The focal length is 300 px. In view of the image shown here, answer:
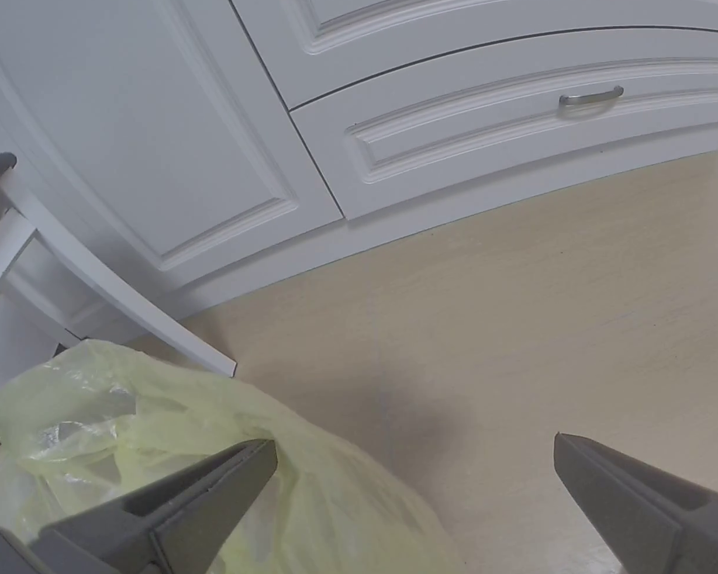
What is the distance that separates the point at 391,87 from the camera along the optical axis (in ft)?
1.045

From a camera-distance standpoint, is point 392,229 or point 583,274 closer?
point 583,274

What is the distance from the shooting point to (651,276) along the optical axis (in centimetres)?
28.7

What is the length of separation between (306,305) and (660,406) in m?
0.508

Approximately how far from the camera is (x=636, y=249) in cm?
31.7

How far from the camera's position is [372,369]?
0.389 metres

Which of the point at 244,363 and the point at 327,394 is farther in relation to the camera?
the point at 244,363

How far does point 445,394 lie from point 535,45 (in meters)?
0.436

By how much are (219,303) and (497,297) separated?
53.5cm

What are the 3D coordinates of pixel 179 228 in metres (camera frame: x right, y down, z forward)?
(-0.293, -0.093, 0.459)

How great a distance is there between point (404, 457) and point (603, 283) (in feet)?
1.086

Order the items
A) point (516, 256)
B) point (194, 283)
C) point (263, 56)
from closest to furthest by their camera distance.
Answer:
point (263, 56) < point (516, 256) < point (194, 283)

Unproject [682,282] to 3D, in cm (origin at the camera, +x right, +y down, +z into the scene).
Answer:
(41.9, -0.8, 26.0)

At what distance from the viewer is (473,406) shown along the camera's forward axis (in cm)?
30.5

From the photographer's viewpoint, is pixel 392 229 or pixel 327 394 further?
pixel 392 229

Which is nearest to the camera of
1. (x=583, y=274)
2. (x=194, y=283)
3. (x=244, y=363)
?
(x=583, y=274)

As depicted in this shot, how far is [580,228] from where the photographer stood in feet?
1.241

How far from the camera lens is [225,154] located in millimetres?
375

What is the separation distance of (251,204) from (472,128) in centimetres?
32.9

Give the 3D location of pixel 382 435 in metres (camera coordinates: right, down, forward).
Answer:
(0.023, 0.172, 0.330)

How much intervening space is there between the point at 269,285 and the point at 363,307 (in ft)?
0.724

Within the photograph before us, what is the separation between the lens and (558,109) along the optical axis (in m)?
0.323

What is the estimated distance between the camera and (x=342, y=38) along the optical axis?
27.6cm
